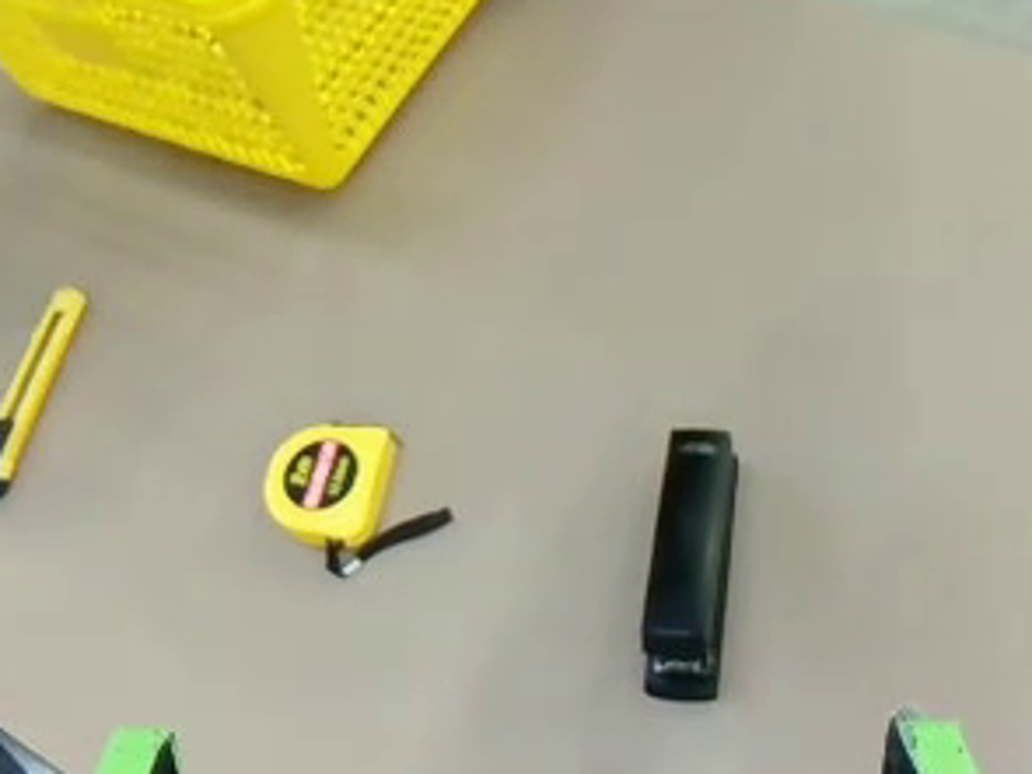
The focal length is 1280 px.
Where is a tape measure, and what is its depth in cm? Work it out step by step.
Location: (330, 474)
Opposite edges: (303, 432), (383, 547)
Apparent size = √((383 - 303)² + (547 - 432)²) = 140 px
Physical size ≈ 7.1 cm
Distance = focal length · physical size / apparent size = 1280 · 7.1 / 140 = 64.9 cm
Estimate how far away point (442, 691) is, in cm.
56.6
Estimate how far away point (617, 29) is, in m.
0.765
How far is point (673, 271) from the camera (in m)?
0.663
